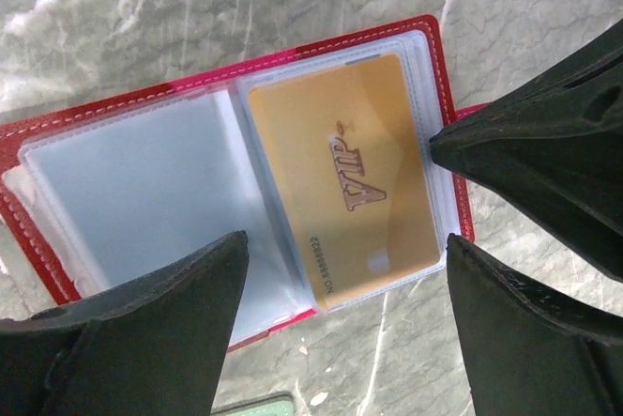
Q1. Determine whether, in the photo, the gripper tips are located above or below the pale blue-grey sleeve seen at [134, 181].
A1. below

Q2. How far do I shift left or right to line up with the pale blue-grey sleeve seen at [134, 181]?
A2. 6.2 cm left

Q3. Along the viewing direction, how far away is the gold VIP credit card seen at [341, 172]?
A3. 14.5 cm

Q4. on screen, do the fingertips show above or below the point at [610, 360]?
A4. above

